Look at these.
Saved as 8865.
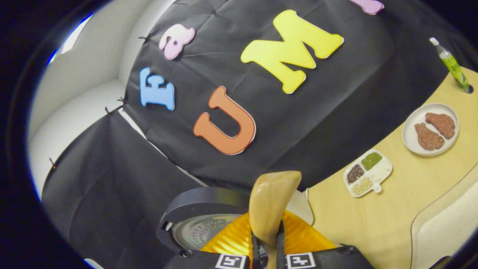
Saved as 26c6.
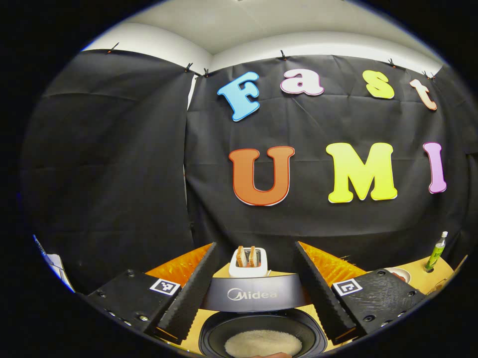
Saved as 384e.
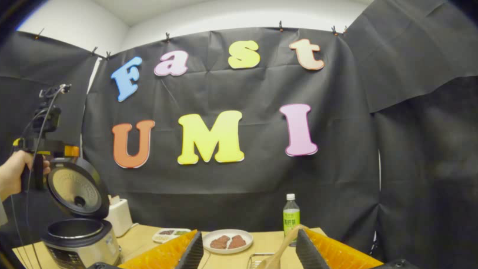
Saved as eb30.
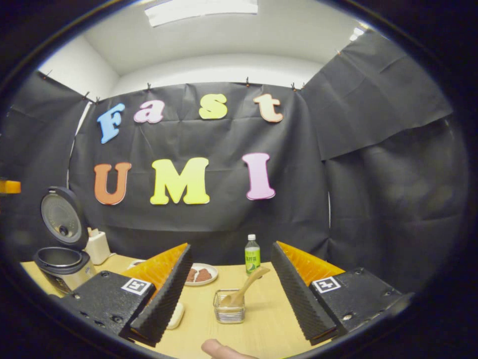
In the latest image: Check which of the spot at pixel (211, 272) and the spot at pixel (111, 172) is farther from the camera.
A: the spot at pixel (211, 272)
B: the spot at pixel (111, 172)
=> B
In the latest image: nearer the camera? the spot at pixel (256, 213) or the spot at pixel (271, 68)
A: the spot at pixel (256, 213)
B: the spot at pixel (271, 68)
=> A
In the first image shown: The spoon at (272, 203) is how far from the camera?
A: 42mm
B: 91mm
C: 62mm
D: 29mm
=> B
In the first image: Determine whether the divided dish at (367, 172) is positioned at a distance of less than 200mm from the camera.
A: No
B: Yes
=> A
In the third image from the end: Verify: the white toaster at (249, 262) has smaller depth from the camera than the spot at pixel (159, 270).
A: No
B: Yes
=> A
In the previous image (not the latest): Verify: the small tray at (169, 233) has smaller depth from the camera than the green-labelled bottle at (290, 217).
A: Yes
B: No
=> B
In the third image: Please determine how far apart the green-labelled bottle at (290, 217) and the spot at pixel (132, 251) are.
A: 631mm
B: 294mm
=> A
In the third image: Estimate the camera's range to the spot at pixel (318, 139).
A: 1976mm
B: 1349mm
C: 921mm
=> C
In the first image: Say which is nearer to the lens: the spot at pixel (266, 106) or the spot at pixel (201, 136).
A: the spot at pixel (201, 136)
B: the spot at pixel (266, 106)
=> B
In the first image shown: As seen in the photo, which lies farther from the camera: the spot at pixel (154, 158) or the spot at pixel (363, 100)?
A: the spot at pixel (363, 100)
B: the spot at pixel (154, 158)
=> B
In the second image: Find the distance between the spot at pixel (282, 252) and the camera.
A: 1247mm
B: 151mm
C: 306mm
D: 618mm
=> D
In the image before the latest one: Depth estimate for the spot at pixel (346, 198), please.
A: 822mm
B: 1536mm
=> A
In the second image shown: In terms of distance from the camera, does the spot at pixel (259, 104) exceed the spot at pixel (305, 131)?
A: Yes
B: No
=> A
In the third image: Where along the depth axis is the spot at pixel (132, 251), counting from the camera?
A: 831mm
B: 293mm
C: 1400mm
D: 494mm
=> D
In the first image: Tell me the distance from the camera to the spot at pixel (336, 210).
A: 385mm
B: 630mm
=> A
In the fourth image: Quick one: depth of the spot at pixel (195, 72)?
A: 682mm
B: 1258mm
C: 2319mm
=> B
